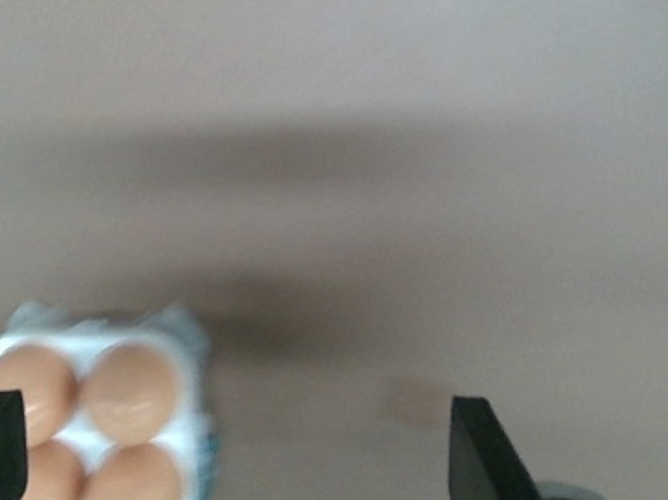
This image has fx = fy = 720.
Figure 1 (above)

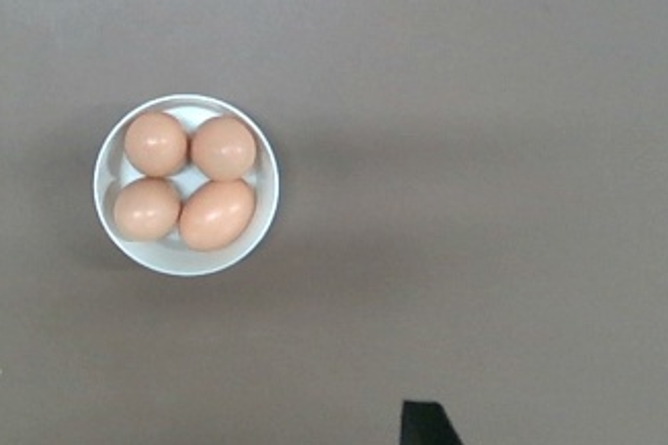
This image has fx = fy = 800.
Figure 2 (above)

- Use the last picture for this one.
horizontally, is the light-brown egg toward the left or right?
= left
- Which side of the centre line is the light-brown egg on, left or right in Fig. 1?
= left
